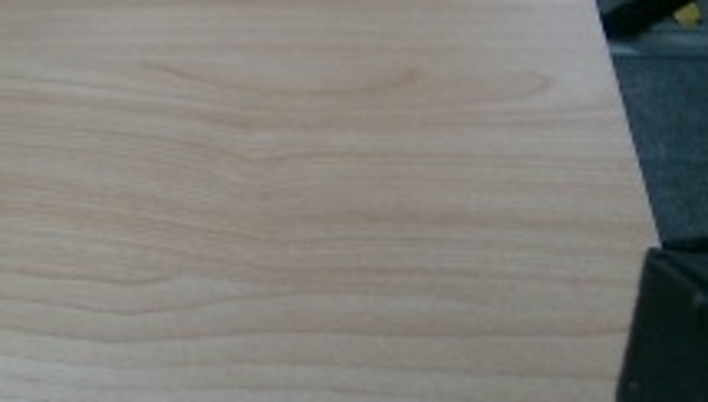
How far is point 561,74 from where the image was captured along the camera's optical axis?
26.1cm

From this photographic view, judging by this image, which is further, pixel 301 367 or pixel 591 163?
pixel 591 163

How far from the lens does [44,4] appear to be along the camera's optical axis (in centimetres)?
29.3

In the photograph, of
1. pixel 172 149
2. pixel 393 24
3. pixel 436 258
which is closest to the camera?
pixel 436 258

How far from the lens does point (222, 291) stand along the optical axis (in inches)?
7.73

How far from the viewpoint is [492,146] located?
0.236 meters

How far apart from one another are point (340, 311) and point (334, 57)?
11.1 centimetres

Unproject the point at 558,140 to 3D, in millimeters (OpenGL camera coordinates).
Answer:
(62, 19, -239)

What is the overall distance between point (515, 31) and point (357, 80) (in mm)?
63

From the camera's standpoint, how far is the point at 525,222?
21.6 centimetres

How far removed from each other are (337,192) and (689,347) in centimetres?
14.5

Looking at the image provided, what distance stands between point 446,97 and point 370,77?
0.027 meters

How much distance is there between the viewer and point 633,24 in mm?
1319

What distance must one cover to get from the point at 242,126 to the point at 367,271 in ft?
0.239

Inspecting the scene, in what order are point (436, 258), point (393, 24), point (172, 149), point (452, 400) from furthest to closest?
point (393, 24)
point (172, 149)
point (436, 258)
point (452, 400)

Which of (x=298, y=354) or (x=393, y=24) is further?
(x=393, y=24)

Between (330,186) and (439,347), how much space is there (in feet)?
0.206

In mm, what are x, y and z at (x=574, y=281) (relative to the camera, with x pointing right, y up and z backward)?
(57, -22, -202)

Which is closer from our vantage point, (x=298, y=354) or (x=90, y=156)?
(x=298, y=354)

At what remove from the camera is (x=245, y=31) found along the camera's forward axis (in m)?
0.279

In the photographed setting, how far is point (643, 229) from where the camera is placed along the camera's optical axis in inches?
8.49

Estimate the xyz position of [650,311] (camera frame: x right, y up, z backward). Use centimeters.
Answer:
(3.4, -1.3, -9.0)

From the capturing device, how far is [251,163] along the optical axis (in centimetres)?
23.1
